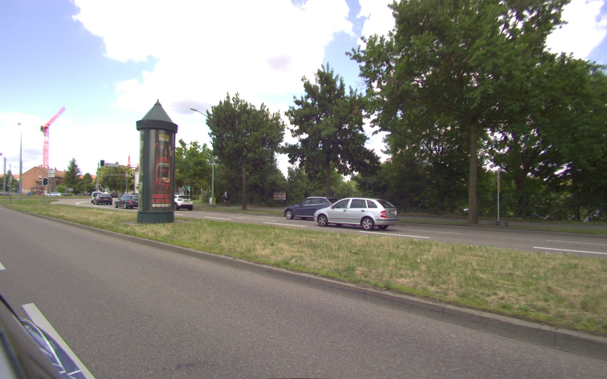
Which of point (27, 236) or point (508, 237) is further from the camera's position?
point (508, 237)

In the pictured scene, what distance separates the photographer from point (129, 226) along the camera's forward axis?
12.7 meters

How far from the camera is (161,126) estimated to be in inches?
532

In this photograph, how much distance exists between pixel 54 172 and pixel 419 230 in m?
57.9

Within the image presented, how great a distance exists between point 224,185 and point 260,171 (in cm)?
1567

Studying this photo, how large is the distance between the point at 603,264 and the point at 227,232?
8.53 m

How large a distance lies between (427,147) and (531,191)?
835 centimetres

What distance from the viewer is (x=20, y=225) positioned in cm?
1512

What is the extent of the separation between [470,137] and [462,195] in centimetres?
464

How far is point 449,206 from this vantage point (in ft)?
79.7

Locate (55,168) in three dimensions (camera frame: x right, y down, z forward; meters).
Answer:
(-39.60, -3.10, 51.24)

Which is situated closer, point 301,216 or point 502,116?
point 502,116

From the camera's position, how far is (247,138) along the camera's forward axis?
29528mm

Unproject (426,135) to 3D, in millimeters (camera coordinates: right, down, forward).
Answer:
(9137, -3680, 22488)

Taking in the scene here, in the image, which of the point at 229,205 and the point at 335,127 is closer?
the point at 335,127

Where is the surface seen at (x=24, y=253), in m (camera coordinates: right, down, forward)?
(-6.83, 1.57, 7.84)

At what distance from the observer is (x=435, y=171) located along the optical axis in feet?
76.2

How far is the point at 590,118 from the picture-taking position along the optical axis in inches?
555

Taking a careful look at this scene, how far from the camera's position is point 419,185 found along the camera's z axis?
23985mm

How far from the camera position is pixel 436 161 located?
73.3ft

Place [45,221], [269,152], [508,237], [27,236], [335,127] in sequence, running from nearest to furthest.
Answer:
[27,236] < [508,237] < [45,221] < [335,127] < [269,152]

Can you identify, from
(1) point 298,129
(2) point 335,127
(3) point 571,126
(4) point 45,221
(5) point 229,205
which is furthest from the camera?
(5) point 229,205

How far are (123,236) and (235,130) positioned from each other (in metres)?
20.4
